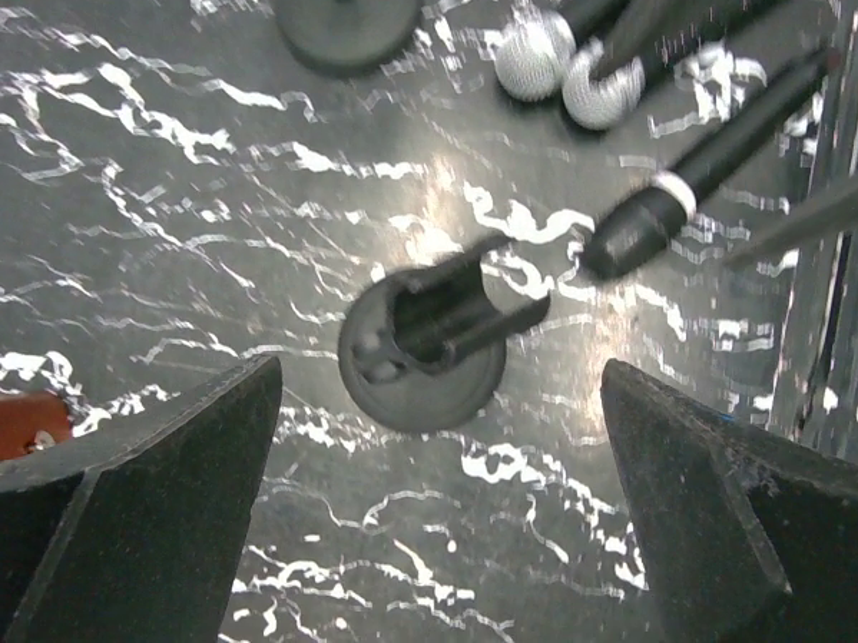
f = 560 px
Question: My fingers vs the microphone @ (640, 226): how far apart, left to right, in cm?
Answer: Right by 12.5cm.

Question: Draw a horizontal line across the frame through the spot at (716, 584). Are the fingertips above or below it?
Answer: Above.

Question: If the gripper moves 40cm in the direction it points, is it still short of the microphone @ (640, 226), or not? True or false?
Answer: False.

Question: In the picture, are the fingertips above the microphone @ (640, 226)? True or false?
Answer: False.

